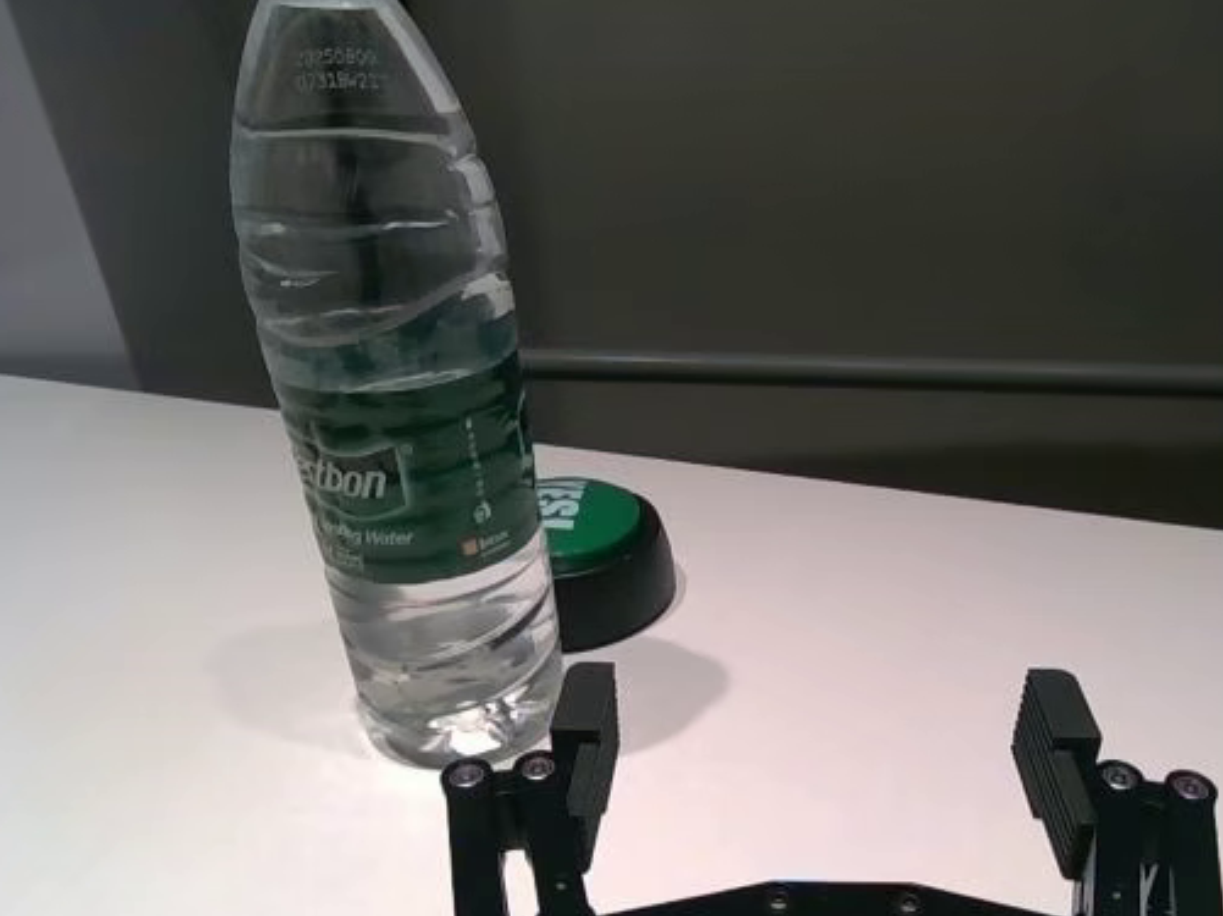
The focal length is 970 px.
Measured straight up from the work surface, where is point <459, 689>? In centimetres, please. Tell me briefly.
Point <459, 689> is 3.1 centimeters above the work surface.

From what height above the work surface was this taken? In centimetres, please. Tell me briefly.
The lens's height over the work surface is 19.4 centimeters.

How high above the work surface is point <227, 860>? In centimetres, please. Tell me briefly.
Point <227, 860> is 0.0 centimeters above the work surface.

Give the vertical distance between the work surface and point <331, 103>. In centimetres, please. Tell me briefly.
Relative to the work surface, the height of point <331, 103> is 17.7 centimeters.

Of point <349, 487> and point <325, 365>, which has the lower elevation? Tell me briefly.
Of point <349, 487> and point <325, 365>, point <349, 487> is lower.

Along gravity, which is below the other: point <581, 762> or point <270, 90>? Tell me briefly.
The one that's lower is point <581, 762>.

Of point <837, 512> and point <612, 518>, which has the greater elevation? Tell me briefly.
Of point <837, 512> and point <612, 518>, point <612, 518> is higher.

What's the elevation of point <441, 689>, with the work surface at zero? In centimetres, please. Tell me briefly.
Measured up from the work surface, point <441, 689> is at 3.2 centimeters.

